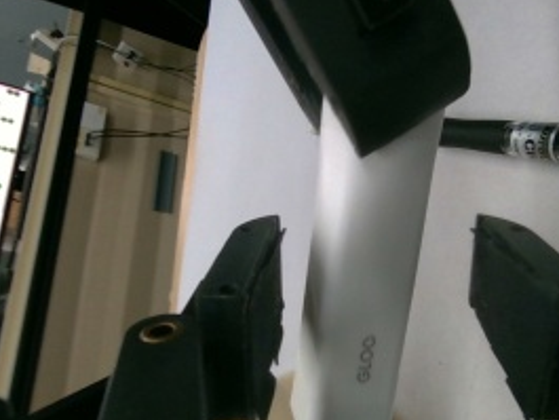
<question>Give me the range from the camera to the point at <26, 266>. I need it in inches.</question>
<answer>The depth is 43.6 in.</answer>
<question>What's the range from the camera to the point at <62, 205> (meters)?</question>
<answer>1.118 m, roughly.</answer>
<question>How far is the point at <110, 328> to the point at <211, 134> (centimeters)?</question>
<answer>Roughly 110.7 cm.</answer>
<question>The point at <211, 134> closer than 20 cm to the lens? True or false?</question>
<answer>false</answer>
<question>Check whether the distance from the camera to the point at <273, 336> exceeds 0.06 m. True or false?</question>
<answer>true</answer>
